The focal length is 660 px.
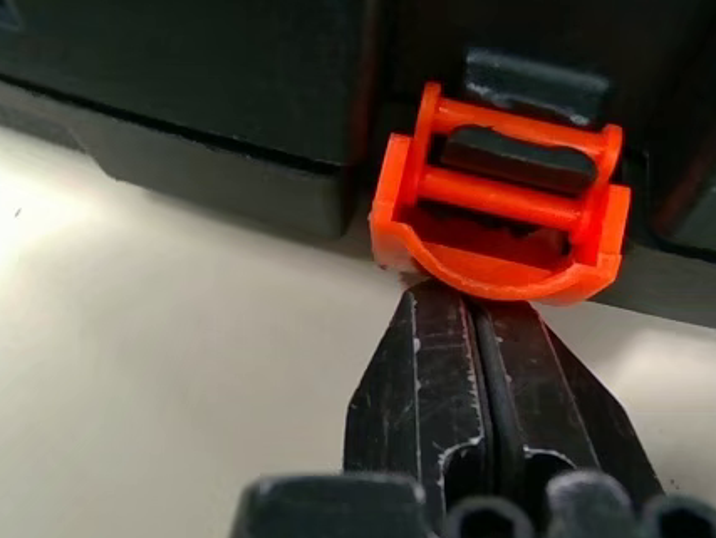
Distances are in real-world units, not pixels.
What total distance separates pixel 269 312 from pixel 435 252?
0.030 m

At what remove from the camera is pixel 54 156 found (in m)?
0.117

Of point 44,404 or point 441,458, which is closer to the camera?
point 441,458

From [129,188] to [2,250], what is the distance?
0.072 ft

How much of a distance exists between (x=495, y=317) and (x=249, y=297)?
4.0 centimetres

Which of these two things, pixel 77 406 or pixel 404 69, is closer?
pixel 404 69

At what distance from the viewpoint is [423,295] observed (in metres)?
0.091

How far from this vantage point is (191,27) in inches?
2.65

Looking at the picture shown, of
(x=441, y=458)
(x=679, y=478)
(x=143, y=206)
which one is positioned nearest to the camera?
(x=441, y=458)

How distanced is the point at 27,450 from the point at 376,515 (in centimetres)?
6.5

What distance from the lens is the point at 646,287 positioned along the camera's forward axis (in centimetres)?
8.7

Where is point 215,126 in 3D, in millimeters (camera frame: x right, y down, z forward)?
(-16, -16, 79)

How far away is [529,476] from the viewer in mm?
63

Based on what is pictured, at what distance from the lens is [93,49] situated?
7.4 cm

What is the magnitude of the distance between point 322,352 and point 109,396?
32 mm

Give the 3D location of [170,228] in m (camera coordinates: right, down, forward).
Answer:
(-0.030, -0.007, 0.111)

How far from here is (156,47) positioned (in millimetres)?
71

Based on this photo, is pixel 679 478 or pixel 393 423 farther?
pixel 679 478

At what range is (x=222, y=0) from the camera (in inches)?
2.49

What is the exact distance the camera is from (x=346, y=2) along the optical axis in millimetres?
59

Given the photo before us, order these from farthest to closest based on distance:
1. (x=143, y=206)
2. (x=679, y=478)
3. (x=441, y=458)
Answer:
1. (x=143, y=206)
2. (x=679, y=478)
3. (x=441, y=458)

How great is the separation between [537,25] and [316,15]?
23 mm

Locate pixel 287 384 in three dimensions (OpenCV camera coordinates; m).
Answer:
(-0.010, 0.017, 0.100)
